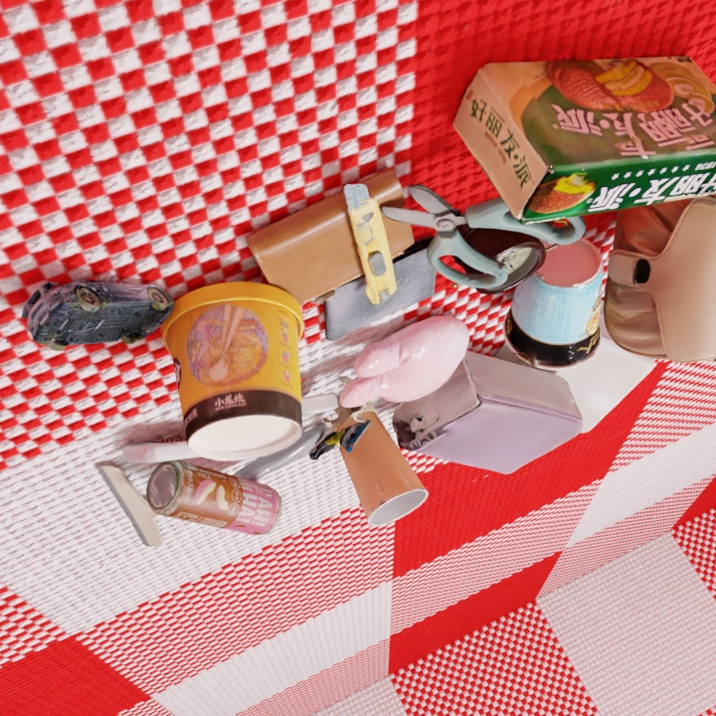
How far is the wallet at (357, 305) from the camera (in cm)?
87.0
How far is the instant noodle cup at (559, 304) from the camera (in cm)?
97.2
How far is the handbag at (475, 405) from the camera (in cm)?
111.7
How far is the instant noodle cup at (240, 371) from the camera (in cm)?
75.8
